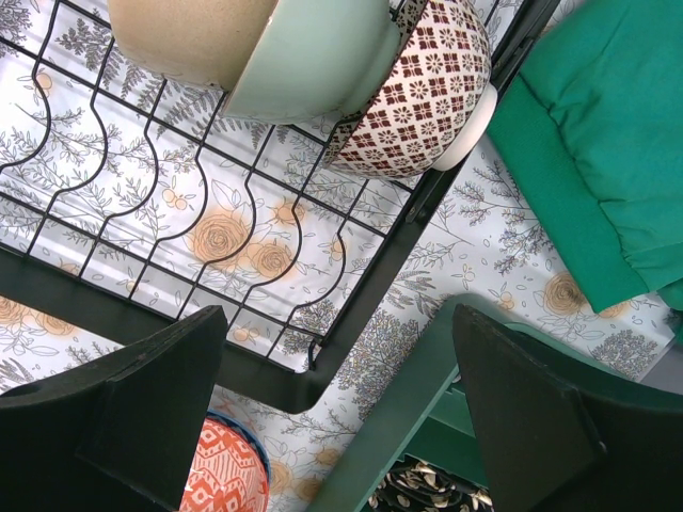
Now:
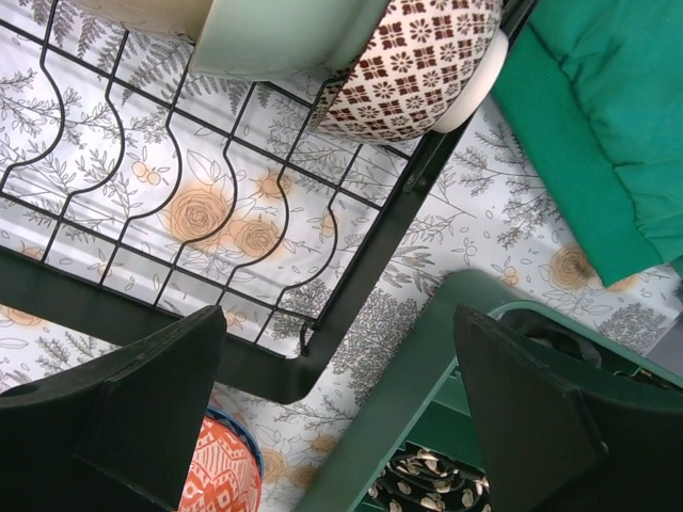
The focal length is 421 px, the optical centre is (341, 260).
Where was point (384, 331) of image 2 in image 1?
[387, 349]
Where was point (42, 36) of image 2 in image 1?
[92, 81]
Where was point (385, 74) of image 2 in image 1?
[389, 124]
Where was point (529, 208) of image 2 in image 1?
[524, 238]
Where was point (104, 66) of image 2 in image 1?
[143, 106]
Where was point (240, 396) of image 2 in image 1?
[251, 408]
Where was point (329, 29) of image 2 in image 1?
[342, 84]
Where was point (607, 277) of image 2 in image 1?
[597, 304]
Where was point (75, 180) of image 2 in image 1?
[111, 204]
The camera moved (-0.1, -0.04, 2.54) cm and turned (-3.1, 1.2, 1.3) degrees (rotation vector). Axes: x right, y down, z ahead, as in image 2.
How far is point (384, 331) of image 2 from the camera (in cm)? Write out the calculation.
Same point in image 1: (387, 349)
Lens distortion: small
Corrected for the turn = (387, 349) rotated by (3.1, -1.2, -1.3) degrees = (379, 324)
Disparity in y = 324 - 331 = -7 px, too small to triangulate
Depth: about 32.5 cm
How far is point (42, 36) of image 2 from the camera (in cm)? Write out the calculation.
Same point in image 1: (92, 81)
Lens distortion: small
Corrected for the turn = (92, 81) rotated by (3.1, -1.2, -1.3) degrees = (69, 57)
Disparity in x = 69 - 42 = 27 px
Pixels from centre = 69 - 341 = -272 px
Depth = (focal length * move right - pixels from centre * move ahead) / disparity = (421 * (-0.1) - (-272) * 2.54) / 27 = (-42.1 - (-690.88)) / 27 = 648.78 / 27 = 24.0 cm
